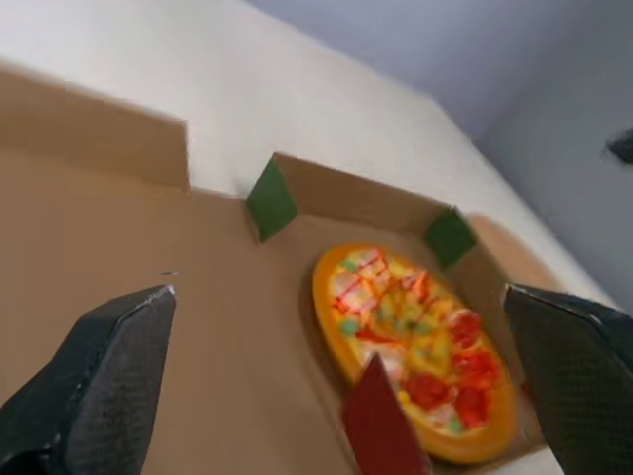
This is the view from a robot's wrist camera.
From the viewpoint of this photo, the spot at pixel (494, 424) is 31 centimetres away.
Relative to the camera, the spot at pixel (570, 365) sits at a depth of 8 centimetres.
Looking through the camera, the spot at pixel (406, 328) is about 33 centimetres away.
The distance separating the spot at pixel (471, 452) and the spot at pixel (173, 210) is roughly 23 centimetres.
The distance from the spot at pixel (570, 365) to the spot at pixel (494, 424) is 26 centimetres.
